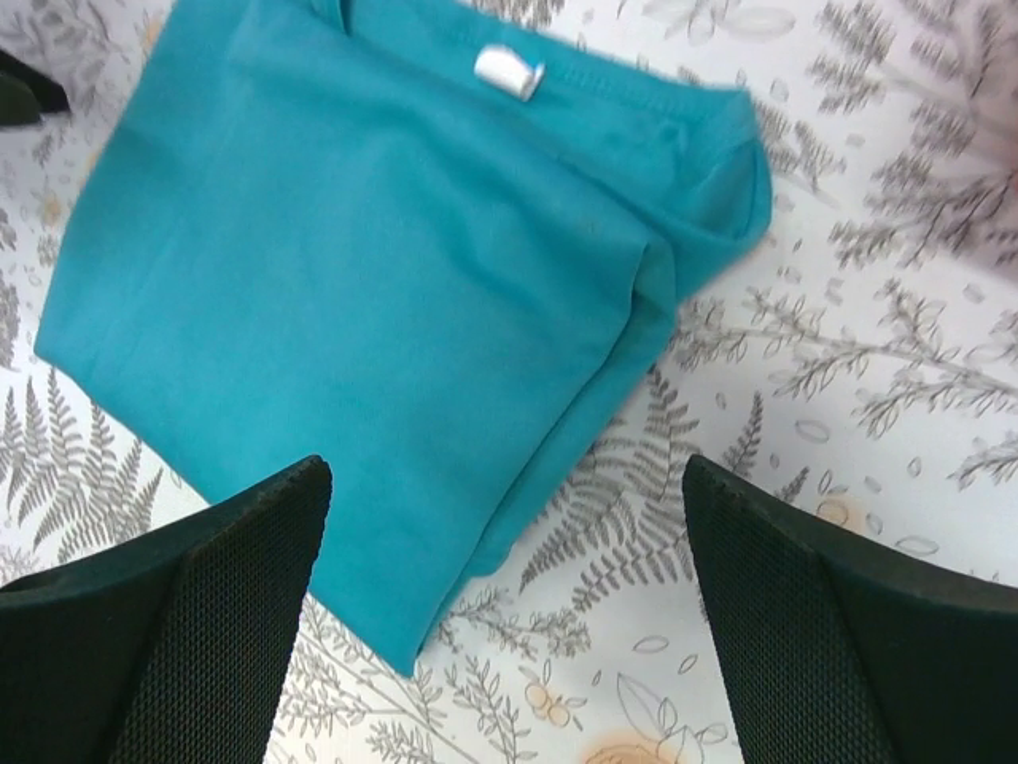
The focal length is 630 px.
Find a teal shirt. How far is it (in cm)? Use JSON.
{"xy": [379, 263], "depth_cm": 22.4}
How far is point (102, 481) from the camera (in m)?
0.320
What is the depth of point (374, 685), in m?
0.260
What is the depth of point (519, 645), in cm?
23.6
